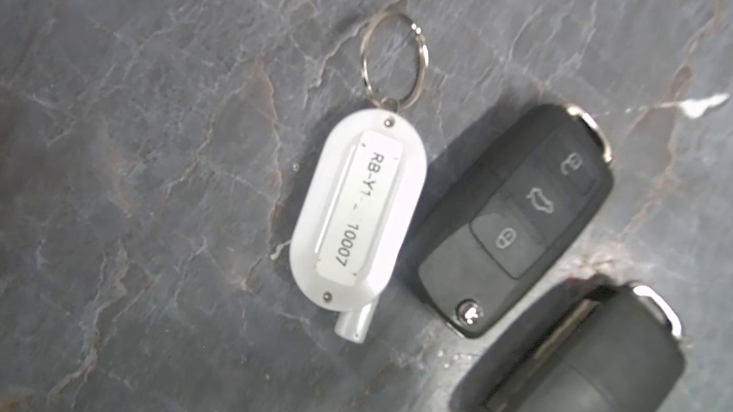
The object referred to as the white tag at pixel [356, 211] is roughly 0.055 m long.
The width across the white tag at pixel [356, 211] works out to 0.030 m.
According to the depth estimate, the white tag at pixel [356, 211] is 0.122 m from the camera.
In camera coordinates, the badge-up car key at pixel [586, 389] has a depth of 0.121 m.
